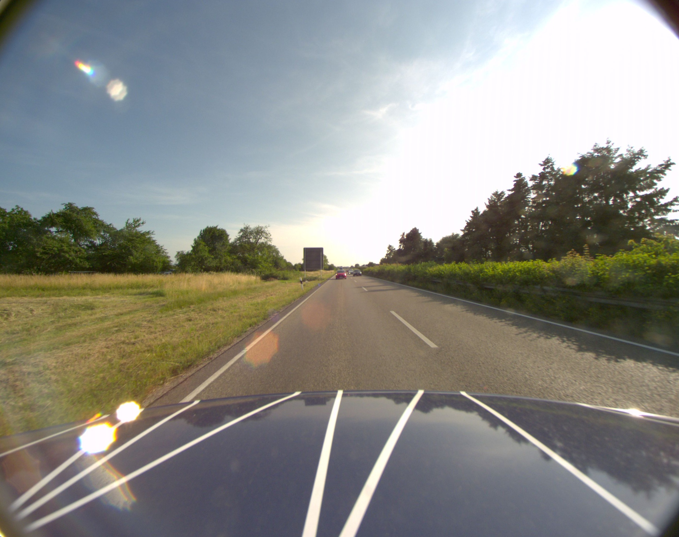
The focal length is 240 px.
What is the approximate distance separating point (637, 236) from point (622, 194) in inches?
183

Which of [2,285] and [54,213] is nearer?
[2,285]

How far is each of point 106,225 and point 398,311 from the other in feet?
190

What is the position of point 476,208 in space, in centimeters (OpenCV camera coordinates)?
(2867, -1315, 5049)

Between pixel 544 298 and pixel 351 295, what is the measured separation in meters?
9.38

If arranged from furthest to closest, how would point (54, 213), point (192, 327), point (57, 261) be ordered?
point (54, 213) → point (57, 261) → point (192, 327)

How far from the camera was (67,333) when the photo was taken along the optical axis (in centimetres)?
775

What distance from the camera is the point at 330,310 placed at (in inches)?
382

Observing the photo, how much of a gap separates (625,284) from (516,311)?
10.4 ft

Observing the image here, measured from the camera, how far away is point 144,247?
36183 mm

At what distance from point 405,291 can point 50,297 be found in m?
22.9

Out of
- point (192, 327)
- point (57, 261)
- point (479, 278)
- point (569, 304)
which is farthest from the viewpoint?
point (57, 261)

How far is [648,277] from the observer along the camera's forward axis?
5453mm

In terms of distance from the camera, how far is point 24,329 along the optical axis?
8113 millimetres

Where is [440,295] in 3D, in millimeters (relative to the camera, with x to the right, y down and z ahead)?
(5601, 1366, 13437)

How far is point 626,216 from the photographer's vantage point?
2539 cm

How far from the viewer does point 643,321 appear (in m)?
5.21

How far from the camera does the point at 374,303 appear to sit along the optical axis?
444 inches

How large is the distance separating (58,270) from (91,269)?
4.10 meters

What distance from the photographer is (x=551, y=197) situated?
29394mm

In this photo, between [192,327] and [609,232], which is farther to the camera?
[609,232]

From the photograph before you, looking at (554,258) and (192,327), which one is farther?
(554,258)

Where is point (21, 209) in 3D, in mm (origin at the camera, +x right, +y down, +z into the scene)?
(-52290, -10024, 38996)
